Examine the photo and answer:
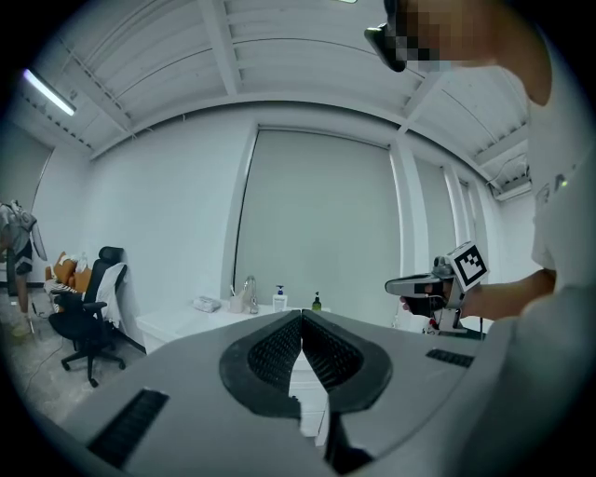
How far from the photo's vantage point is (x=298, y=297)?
1084 millimetres

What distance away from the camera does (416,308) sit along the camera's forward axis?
8.94 inches

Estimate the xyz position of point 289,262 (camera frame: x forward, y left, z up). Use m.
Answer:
(1.118, 0.081, -0.185)

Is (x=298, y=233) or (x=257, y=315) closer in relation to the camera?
(x=257, y=315)

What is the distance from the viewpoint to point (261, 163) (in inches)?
48.20

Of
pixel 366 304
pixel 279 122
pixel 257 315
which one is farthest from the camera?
pixel 279 122

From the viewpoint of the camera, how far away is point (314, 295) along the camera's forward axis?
3.581 feet

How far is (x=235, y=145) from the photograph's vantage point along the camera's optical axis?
3.472 ft

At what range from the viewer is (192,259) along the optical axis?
91.0 centimetres

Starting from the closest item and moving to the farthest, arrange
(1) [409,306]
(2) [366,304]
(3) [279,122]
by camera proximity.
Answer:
(1) [409,306], (2) [366,304], (3) [279,122]

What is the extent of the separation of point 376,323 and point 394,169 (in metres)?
1.61

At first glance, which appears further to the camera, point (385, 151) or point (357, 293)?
point (385, 151)

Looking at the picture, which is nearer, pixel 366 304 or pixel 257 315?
pixel 257 315

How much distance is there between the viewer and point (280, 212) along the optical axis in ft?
3.83

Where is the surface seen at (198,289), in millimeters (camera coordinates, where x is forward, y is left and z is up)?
(883, 744, -371)

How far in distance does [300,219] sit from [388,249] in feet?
2.83

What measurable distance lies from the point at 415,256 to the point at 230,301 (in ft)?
4.89

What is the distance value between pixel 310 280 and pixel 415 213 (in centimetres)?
114.6

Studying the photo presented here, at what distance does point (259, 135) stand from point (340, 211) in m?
1.17

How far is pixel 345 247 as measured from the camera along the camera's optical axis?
1.16m

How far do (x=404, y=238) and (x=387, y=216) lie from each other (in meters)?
0.27

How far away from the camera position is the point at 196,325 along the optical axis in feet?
1.84

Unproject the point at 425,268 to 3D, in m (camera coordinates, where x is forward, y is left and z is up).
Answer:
(1.009, -1.137, -0.266)
